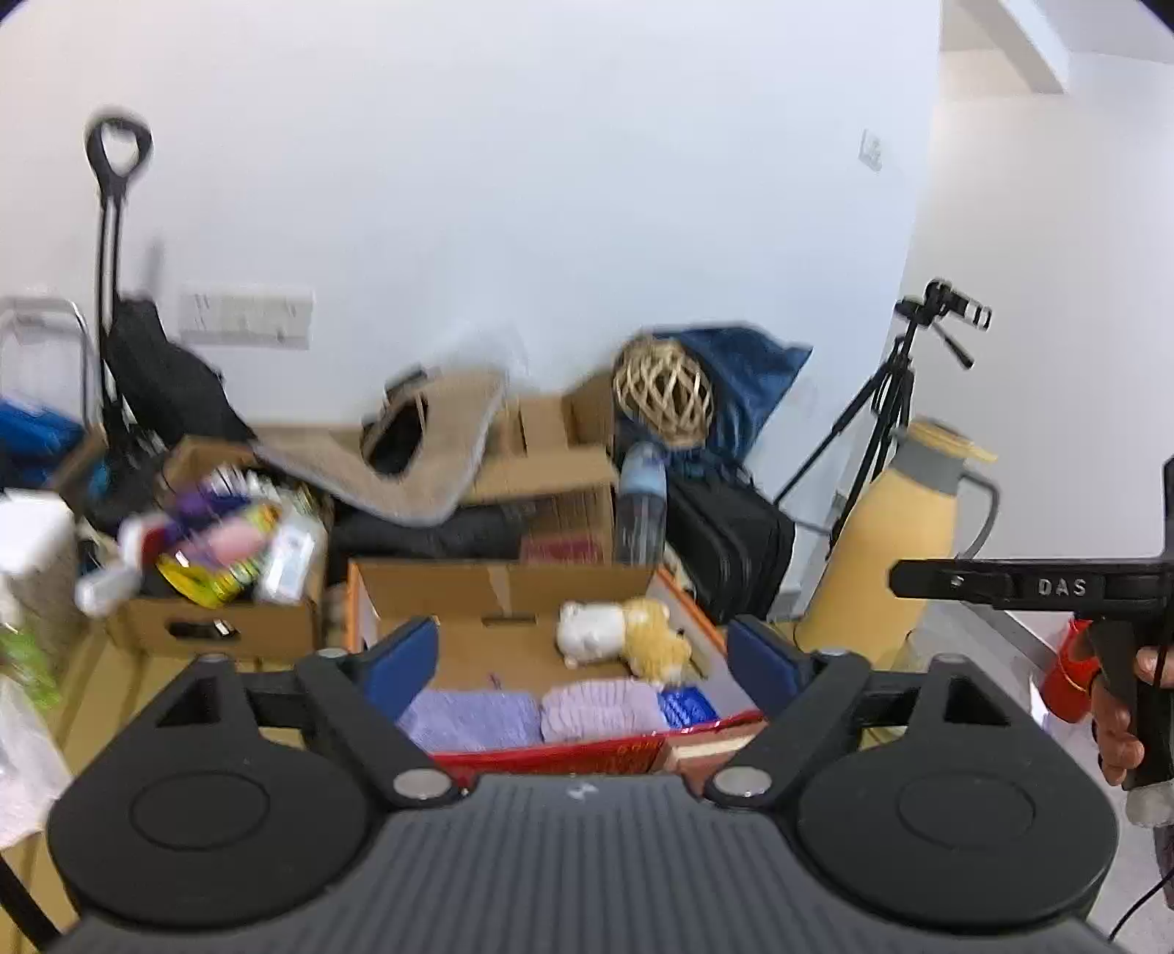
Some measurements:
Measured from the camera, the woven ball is 974 mm away.
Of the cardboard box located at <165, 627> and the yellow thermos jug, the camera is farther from the yellow thermos jug.
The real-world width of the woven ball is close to 210 mm.
